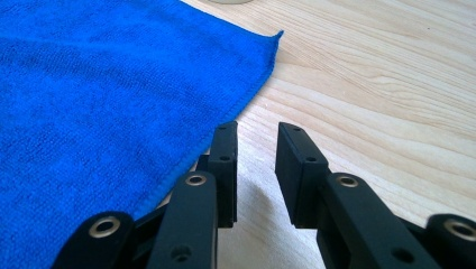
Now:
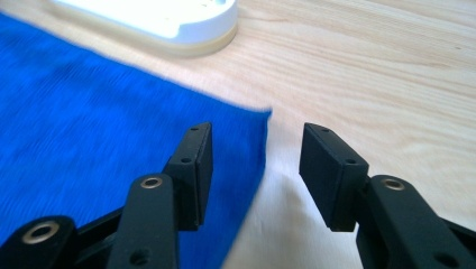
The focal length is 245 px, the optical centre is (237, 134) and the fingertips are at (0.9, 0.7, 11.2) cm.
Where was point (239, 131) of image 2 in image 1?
[256, 49]
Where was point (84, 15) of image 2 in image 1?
out of view
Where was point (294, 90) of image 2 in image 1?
[300, 34]
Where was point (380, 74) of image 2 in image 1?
[366, 35]
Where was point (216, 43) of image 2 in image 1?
out of view
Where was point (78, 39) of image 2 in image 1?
out of view
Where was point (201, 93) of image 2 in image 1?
[230, 23]
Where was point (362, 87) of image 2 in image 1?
[350, 40]
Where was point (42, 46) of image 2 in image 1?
out of view
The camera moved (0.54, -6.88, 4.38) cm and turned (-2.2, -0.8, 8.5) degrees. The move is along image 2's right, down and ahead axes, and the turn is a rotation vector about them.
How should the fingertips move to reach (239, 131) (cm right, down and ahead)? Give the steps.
In image 1: (256, 49)
Lens distortion: small
Without the rotation = (256, 49) rotated by (2.2, 0.8, -8.5) degrees = (246, 36)
Shift in y = 36 - 131 = -95 px
Pixels from centre = 36 - 134 = -98 px
Depth = (focal length × move down - pixels from centre × move ahead) / shift = (245 × (-6.88) - (-98) × 4.38) / (-95) = (-1685.6 - (-429.24)) / (-95) = -1256.36 / (-95) = 13.2 cm
Right of the camera = (x - centre x) × depth / focal length = (239 - 237) × 13.2 / 245 = 0.1 cm
Down from the camera = (y - centre y) × depth / focal length = (131 - 134) × 13.2 / 245 = -0.2 cm
From the fingertips = (right, down, depth) - fingertips = (0.1, -0.2, 13.2) - (0.9, 0.7, 11.2) = (-0.8, -0.9, 2.0) cm
Would the fingertips close on that exact spot? no
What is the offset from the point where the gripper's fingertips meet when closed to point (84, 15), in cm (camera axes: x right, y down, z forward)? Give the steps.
In image 1: out of view, so can't triangulate
Depth ≈ 18.1 cm
Right of the camera = (x - centre x) × depth / focal length = (84 - 237) × 18.1 / 245 = -11.3 cm
Down from the camera = (y - centre y) × depth / focal length = (15 - 134) × 18.1 / 245 = -8.8 cm
From the fingertips = (right, down, depth) - fingertips = (-11.3, -8.8, 18.1) - (0.9, 0.7, 11.2) = (-12.2, -9.5, 6.9) cm
Would the fingertips close on that exact spot? no
